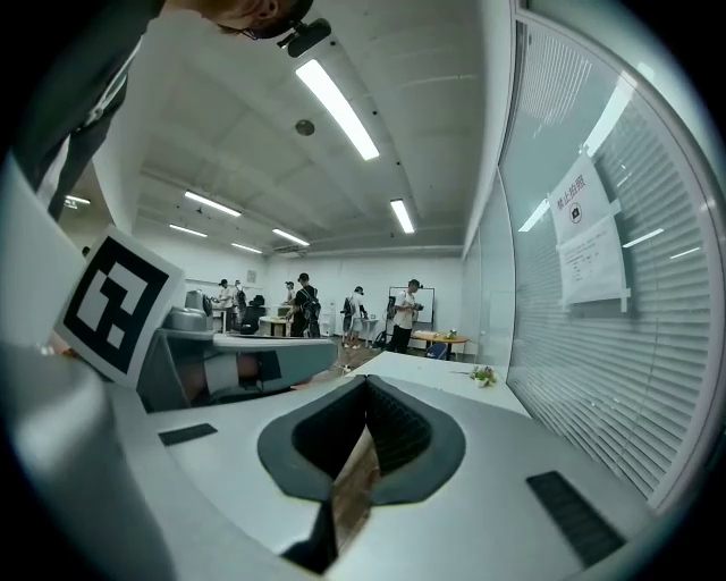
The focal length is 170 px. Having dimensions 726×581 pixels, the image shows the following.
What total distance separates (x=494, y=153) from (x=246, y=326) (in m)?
4.96

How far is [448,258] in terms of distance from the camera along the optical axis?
4.35m

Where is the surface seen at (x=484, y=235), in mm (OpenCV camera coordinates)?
(1437, -689, 1749)

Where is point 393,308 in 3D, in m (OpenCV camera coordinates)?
(0.542, 0.291, 3.236)

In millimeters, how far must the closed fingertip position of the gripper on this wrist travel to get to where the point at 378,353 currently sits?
4135

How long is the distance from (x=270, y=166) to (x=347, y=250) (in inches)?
117.18

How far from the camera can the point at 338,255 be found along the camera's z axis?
232.48 inches

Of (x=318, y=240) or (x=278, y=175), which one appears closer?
(x=278, y=175)

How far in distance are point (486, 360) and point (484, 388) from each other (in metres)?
0.81

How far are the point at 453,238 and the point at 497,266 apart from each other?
10.867 ft

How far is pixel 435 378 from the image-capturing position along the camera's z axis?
1.03 metres

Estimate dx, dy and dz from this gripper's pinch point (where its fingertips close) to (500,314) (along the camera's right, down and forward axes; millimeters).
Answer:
(1130, 128, 1085)

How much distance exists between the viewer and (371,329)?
199.06 inches

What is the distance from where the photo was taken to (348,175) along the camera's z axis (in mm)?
3084

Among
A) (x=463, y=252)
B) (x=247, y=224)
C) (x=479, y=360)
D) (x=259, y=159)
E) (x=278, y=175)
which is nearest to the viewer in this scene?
(x=479, y=360)

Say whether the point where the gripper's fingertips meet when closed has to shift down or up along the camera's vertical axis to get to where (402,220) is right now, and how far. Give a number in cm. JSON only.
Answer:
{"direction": "up", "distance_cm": 146.6}

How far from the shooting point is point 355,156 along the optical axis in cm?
255.7

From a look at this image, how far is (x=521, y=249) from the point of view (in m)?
0.84

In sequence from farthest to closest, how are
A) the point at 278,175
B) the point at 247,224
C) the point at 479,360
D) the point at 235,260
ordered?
the point at 235,260 > the point at 247,224 > the point at 278,175 > the point at 479,360

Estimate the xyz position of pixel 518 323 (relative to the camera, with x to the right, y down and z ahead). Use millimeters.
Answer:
(961, 193, 846)

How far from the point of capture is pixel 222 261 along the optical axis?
18.084 ft

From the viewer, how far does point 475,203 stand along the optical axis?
2101mm

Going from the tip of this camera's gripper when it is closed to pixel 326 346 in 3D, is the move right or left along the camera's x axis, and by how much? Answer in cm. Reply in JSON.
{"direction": "left", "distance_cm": 2.8}

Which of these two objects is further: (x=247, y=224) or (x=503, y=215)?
(x=247, y=224)

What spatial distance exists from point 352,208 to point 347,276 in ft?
7.12

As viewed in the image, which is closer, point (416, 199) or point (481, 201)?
point (481, 201)

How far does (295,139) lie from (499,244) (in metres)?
3.28
